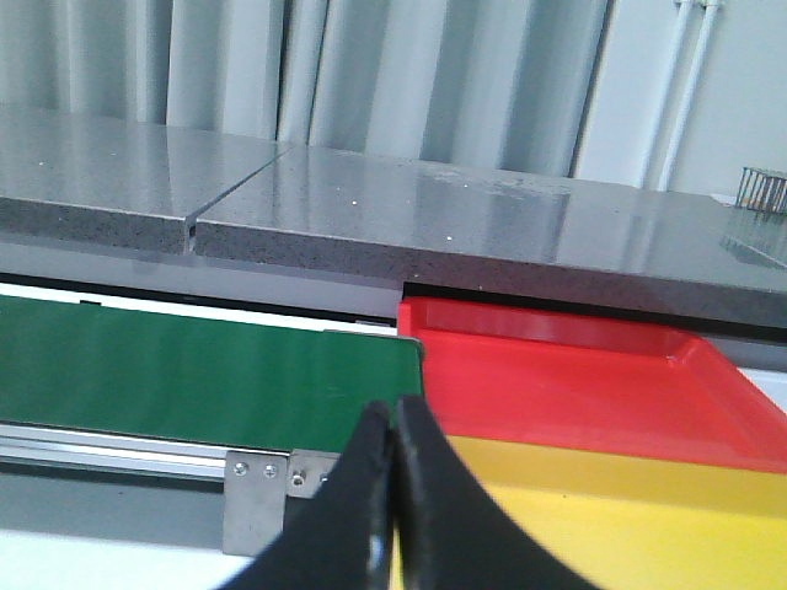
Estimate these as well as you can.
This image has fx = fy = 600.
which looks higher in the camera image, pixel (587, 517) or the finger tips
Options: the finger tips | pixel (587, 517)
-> the finger tips
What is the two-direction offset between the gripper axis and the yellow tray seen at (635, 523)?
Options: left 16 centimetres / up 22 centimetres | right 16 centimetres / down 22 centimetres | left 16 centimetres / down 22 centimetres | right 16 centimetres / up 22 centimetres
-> right 16 centimetres / down 22 centimetres
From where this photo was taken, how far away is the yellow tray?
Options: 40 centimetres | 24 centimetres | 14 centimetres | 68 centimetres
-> 40 centimetres
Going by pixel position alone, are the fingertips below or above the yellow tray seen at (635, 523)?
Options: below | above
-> above
